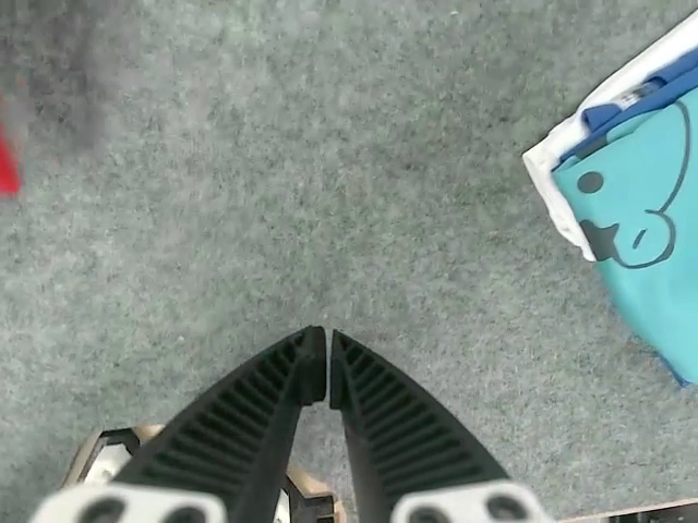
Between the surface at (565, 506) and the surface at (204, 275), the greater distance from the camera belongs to the surface at (565, 506).
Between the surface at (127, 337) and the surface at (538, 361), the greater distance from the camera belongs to the surface at (538, 361).
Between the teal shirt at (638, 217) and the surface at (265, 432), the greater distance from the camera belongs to the teal shirt at (638, 217).
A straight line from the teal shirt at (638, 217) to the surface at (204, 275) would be twenty centimetres long.
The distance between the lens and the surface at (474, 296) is twenty-six centimetres.
